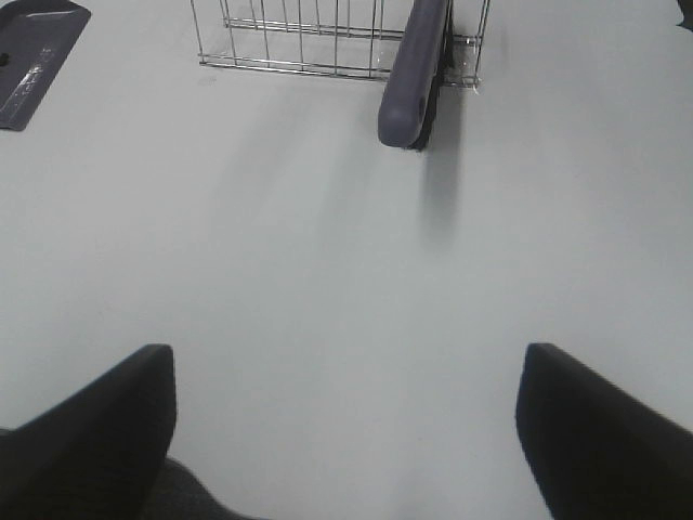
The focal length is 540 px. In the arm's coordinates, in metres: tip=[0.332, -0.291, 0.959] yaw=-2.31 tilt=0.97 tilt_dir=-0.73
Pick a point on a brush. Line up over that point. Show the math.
Brush: at (412, 76)
Going straight down, the gripper lands: below the image
Error right in the image ≈ 0.041 m
Error up in the image ≈ 0.219 m
Image right, in the arm's axes = (cos(yaw), sin(yaw)) = (cos(-2.31), sin(-2.31)) = (-0.674, -0.739)
Image up, in the arm's axes = (-sin(yaw), cos(yaw)) = (0.739, -0.674)
Move = error right × image right + error up × image up = 0.041 × (-0.674, -0.739) + 0.219 × (0.739, -0.674) = (0.134, -0.178) m
New position = tip + move = (0.332, -0.291) + (0.134, -0.178) = (0.466, -0.469) m
Distance to move = √(0.134² + (-0.178)²) = 0.223 m
Lined up already (within 0.02 m)? 0.223 ≥ 0.02, so no
